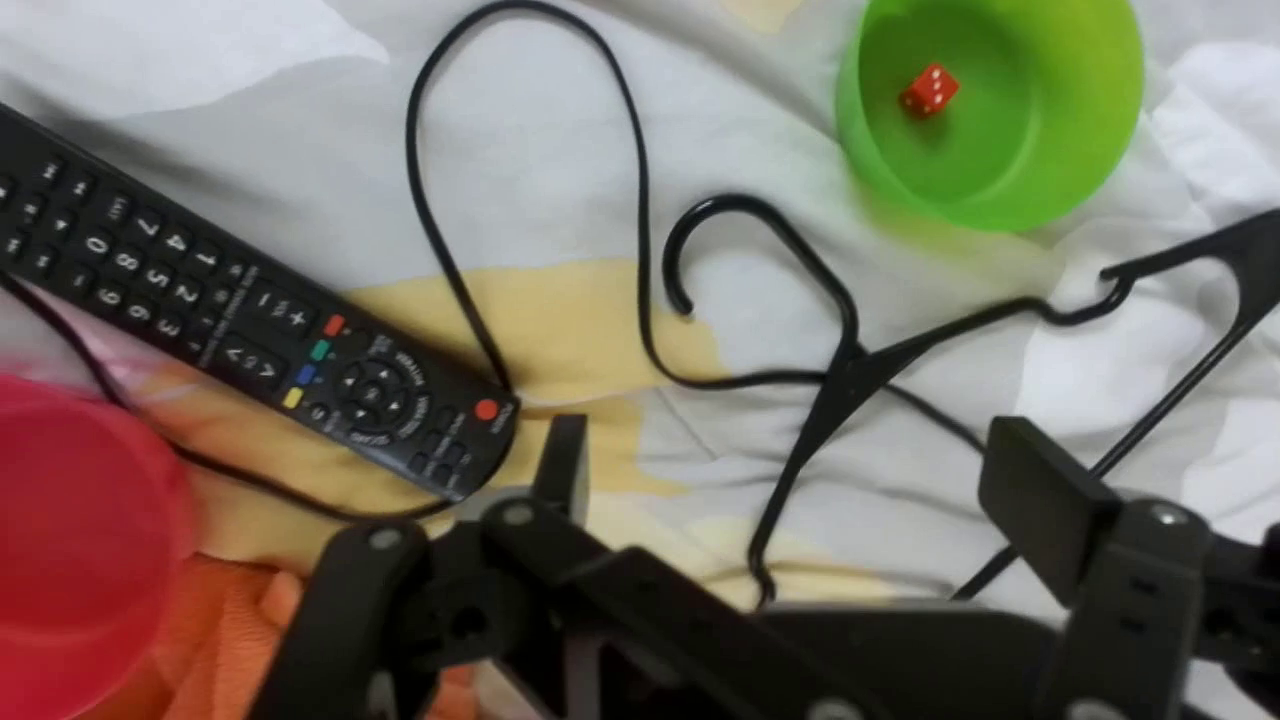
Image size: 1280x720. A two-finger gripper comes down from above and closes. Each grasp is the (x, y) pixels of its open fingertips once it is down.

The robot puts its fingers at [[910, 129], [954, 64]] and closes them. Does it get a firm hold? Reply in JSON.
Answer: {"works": true}

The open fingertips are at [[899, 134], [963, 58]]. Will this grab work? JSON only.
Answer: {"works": true}

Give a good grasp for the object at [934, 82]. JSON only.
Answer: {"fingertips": [[897, 58], [956, 123]]}

